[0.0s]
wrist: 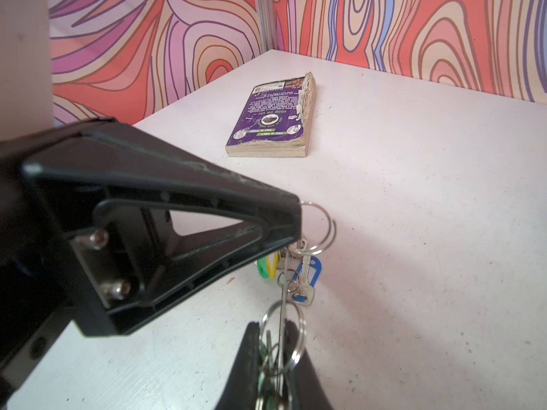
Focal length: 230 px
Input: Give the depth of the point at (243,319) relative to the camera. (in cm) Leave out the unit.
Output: 22.1
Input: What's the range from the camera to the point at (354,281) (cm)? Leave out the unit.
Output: 22.9
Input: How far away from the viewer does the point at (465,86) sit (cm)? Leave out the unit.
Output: 43.3
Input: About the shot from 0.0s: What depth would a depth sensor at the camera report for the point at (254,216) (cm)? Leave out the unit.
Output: 8.2
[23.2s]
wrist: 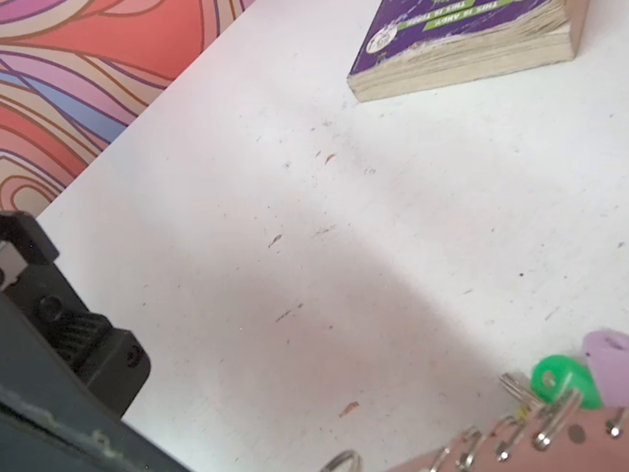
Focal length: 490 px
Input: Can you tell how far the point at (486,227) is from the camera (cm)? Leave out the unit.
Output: 23.5
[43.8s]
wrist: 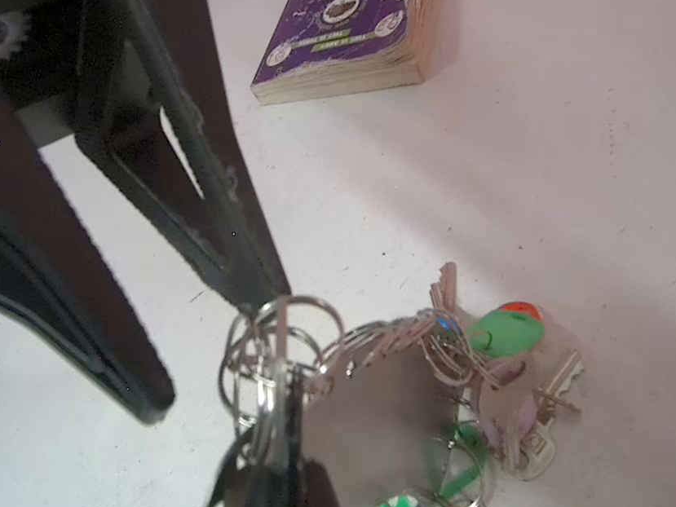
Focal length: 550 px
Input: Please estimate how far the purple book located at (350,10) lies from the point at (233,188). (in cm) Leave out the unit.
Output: 32.6
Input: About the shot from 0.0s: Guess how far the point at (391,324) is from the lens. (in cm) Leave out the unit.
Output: 20.2
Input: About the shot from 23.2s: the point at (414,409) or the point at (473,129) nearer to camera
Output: point at (414,409)
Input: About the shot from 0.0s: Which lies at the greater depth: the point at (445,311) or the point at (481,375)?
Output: point at (445,311)
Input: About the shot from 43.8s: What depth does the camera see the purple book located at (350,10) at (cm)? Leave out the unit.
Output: 38.9
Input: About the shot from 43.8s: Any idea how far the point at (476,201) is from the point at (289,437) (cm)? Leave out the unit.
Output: 22.4
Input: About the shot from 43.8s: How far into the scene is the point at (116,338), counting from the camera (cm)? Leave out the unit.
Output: 8.8
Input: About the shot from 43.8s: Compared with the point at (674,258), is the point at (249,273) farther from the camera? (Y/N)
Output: N
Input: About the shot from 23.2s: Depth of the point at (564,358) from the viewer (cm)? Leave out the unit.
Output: 18.1
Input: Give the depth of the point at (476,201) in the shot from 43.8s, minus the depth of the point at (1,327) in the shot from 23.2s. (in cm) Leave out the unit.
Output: 19.5
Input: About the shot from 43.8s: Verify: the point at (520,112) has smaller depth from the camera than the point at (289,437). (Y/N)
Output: N
